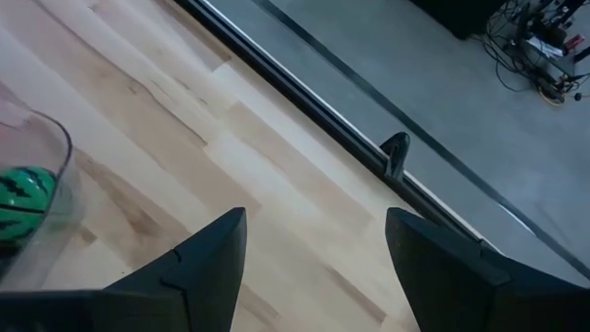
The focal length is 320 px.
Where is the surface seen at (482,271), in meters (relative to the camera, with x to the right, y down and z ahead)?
(0.038, 0.021, 0.064)

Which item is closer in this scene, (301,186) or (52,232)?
(52,232)

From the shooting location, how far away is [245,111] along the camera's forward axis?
0.401 m

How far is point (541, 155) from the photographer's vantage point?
208.2cm

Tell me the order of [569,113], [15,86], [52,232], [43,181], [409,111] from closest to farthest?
[43,181], [52,232], [15,86], [409,111], [569,113]

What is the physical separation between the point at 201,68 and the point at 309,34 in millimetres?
1560

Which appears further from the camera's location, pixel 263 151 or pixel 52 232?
pixel 263 151

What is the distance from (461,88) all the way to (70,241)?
7.606ft

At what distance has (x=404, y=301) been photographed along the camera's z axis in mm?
365

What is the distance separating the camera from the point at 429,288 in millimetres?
81

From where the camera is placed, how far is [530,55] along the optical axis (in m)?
2.465

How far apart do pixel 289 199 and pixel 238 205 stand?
0.060 m

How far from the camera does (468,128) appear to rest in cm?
195.1

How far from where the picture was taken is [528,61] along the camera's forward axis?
2.477 meters

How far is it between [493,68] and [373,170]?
97.49 inches

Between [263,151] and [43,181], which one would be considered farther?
[263,151]

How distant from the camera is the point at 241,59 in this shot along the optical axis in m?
0.433

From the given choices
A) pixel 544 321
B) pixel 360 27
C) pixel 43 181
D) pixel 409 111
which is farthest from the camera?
pixel 360 27

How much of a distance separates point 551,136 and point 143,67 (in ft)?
8.883

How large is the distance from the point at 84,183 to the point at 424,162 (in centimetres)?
165.2

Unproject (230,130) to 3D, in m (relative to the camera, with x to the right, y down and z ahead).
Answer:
(-0.078, -0.043, 0.383)

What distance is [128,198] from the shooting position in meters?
0.312

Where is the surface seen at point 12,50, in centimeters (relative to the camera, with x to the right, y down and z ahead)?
(-30.0, -12.3, 33.5)
